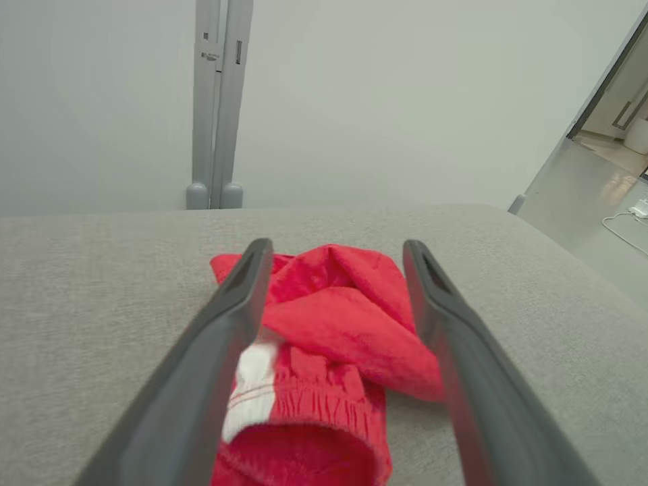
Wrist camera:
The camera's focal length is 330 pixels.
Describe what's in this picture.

A crumpled red and white piece of fabric lies on a grey surface between two dark gripper fingers, with pale panels behind it.

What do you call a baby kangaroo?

A baby kangaroo is called a joey.

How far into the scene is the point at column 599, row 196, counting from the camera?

203.2 cm or so.

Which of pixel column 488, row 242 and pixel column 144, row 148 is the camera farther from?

The more distant is pixel column 144, row 148.

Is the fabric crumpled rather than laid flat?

Yes, it's bunched up and wrinkled.

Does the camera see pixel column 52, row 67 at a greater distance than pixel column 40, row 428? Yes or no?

Yes.

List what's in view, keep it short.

Red and white fabric, gripper fingers, grey surface, pale panels, white cable

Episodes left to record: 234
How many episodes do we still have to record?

There are 234 episodes left to record.

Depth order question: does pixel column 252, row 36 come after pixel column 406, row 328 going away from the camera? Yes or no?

Yes.

